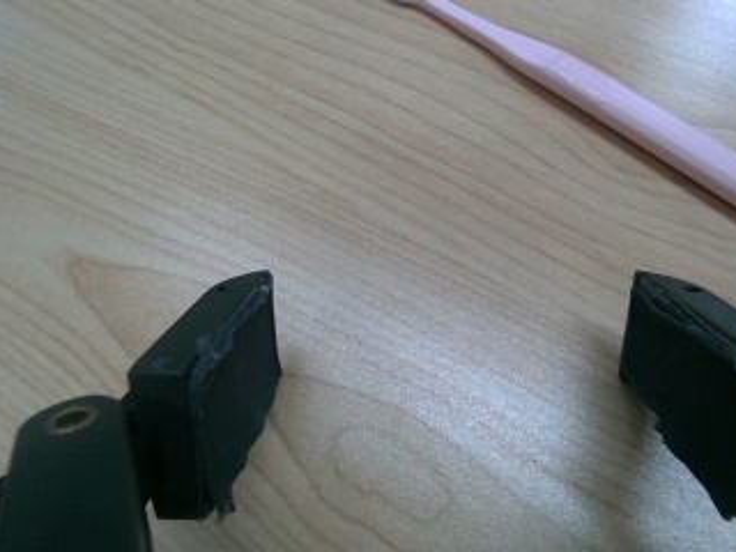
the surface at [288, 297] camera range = 4.5in
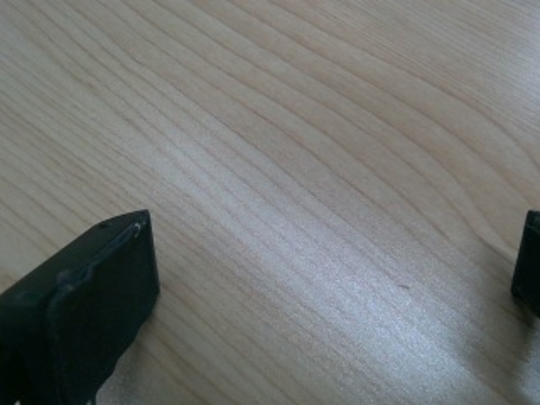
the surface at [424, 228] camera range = 3.9in
